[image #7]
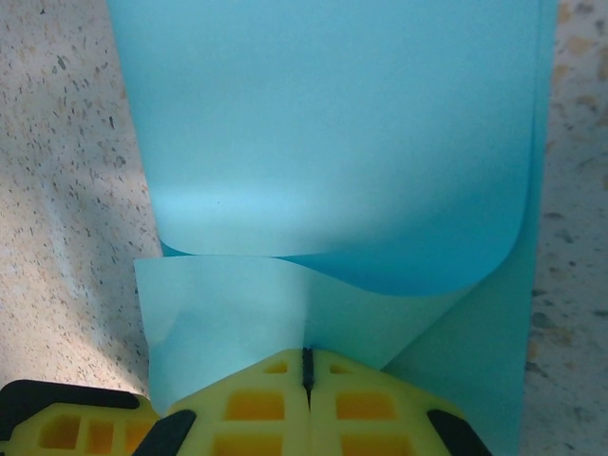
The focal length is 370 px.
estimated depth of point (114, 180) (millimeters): 123
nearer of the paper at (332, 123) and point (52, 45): paper at (332, 123)
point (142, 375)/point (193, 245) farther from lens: point (142, 375)
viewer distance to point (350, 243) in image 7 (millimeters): 78
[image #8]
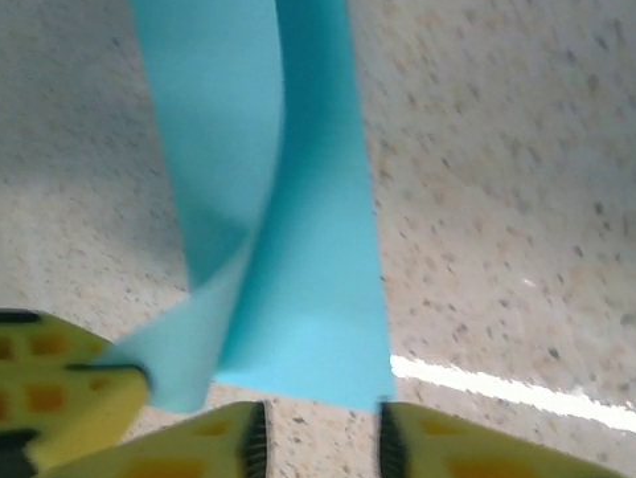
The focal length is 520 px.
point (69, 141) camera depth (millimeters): 275
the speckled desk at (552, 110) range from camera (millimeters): 129
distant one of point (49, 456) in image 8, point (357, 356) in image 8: point (357, 356) in image 8
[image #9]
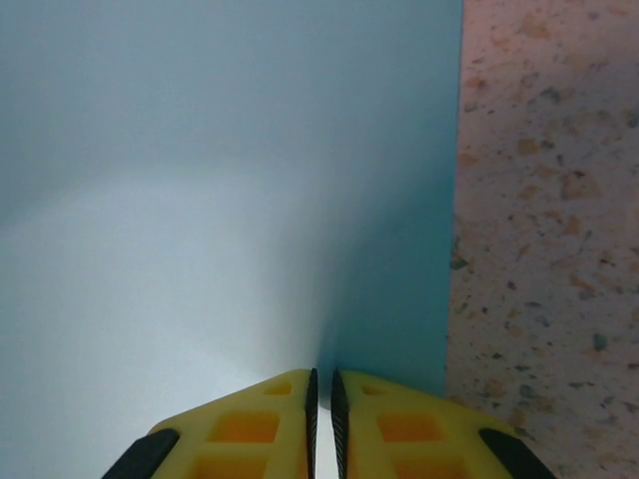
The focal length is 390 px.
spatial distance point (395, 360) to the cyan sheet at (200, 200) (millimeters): 58
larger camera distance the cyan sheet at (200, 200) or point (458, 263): cyan sheet at (200, 200)
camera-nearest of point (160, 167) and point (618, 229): point (618, 229)
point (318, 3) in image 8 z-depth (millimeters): 165
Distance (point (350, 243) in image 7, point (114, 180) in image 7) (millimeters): 88
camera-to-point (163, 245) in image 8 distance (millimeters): 239
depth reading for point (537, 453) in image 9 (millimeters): 76
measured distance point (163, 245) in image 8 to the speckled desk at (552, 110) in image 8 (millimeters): 174
